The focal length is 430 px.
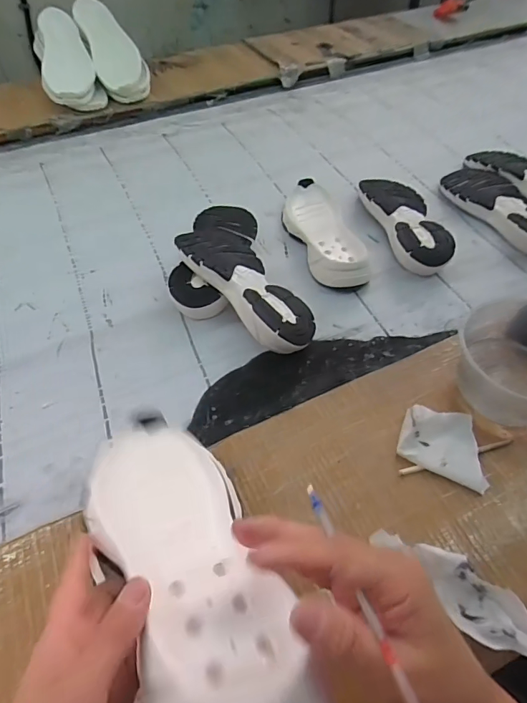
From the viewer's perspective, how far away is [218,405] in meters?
0.513

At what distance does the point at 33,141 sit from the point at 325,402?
0.880m

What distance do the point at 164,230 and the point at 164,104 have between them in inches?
17.75

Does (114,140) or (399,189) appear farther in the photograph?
(114,140)

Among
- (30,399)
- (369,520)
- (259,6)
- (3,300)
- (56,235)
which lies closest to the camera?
(369,520)

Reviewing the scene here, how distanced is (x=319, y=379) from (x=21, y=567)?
363 mm

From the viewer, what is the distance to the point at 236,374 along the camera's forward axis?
1.777ft

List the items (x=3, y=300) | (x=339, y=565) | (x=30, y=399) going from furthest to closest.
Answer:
(x=3, y=300) > (x=30, y=399) > (x=339, y=565)

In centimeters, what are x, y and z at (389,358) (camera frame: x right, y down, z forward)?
(16.3, 0.9, 55.6)

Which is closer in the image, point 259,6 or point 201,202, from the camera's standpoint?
point 201,202

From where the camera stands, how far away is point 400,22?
1281 mm

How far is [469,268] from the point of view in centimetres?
67.5

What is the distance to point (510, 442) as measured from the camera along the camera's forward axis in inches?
17.44

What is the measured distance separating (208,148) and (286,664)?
901mm

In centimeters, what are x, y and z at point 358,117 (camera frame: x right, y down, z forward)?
(20.8, -51.4, 93.8)

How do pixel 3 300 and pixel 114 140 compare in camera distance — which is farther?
pixel 114 140

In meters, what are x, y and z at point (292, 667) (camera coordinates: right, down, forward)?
(0.014, 0.150, 0.203)

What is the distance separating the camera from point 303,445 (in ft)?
1.465

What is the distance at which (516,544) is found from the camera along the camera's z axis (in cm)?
38.8

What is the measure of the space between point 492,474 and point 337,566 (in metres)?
0.305

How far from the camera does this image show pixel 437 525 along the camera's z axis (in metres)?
0.397

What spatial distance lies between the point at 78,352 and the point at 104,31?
83.3 cm

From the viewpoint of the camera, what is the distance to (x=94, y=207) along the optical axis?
763mm
